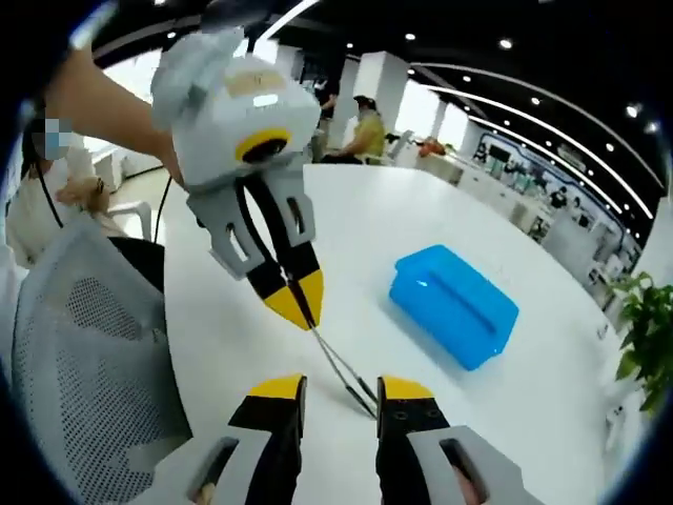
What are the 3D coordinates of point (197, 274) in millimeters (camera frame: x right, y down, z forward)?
(-192, 7, 257)

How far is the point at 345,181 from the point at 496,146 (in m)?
5.323

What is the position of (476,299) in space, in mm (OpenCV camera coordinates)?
(205, 46, 288)

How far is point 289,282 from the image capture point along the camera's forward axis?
161 millimetres

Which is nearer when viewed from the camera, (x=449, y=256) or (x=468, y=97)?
(x=449, y=256)

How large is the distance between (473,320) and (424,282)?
9.6 centimetres

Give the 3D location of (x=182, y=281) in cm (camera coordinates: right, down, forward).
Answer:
(-20.7, 1.7, 24.2)

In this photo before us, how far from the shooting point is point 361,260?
1.123 feet

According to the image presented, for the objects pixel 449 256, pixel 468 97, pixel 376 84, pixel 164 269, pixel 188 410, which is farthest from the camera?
pixel 468 97

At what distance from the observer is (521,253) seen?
0.534m

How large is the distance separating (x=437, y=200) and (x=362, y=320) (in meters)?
0.608

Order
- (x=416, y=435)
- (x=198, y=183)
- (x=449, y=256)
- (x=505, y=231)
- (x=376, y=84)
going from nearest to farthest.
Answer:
1. (x=416, y=435)
2. (x=198, y=183)
3. (x=449, y=256)
4. (x=505, y=231)
5. (x=376, y=84)

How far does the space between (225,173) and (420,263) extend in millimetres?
279

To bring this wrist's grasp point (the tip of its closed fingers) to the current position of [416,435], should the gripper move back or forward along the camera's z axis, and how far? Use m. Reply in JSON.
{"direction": "back", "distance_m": 0.072}

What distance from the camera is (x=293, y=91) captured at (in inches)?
2.83

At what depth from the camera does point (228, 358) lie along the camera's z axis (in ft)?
0.610

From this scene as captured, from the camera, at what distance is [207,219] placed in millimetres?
117

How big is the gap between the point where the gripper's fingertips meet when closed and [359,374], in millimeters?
87

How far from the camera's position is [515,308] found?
24.1cm

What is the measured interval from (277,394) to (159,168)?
408.1 cm

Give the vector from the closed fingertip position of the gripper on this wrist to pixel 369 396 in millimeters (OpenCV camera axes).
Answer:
(24, 57, 58)

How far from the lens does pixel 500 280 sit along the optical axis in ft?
1.257

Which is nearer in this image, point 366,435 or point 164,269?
point 366,435

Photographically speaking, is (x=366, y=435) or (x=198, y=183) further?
(x=366, y=435)

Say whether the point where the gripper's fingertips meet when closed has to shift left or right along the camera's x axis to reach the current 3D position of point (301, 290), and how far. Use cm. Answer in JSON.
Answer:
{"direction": "left", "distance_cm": 3.2}

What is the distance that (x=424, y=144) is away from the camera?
8.892 feet

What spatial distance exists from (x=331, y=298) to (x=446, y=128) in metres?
6.259
